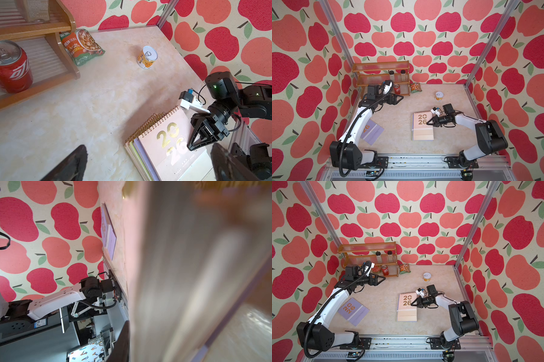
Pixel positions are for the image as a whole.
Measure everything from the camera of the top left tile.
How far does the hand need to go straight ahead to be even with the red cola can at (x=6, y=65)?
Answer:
14.7 centimeters.
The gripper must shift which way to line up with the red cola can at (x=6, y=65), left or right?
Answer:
Left.
